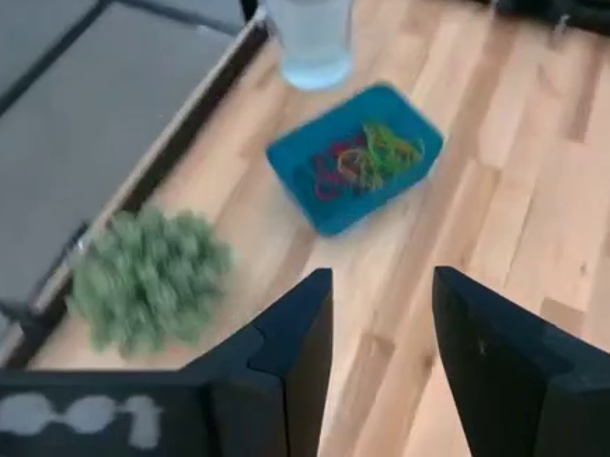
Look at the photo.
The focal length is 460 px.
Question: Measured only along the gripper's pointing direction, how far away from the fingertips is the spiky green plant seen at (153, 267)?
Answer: Roughly 264 mm.

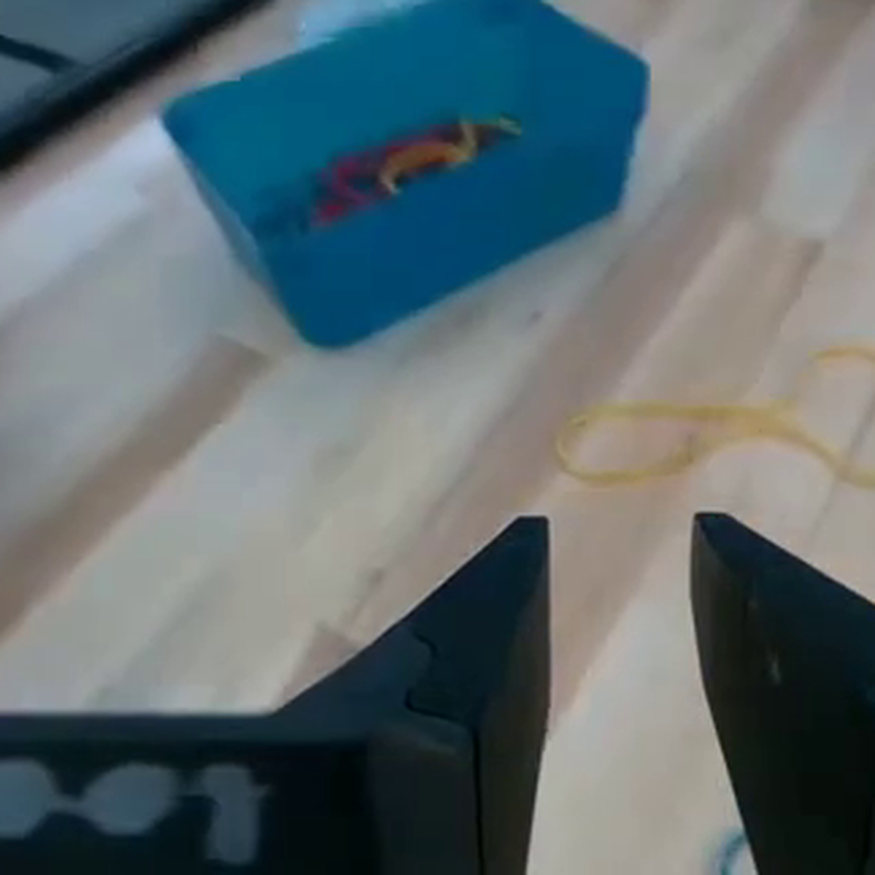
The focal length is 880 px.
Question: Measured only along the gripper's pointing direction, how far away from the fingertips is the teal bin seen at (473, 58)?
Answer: Roughly 378 mm.

